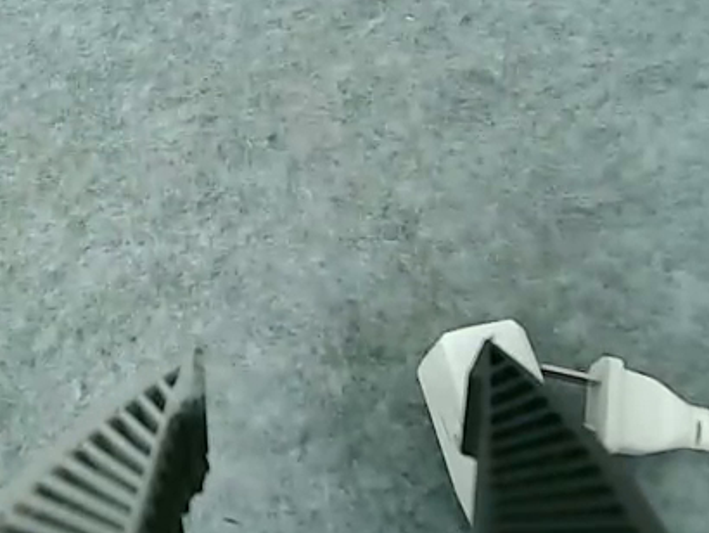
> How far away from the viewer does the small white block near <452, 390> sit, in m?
0.182 m or so.
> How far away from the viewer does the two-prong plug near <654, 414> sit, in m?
0.195 m or so.
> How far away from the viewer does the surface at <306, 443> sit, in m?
0.211 m or so.
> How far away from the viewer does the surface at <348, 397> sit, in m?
0.215 m or so.
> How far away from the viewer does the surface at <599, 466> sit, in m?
0.099 m or so.
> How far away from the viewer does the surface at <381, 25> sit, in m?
0.272 m or so.
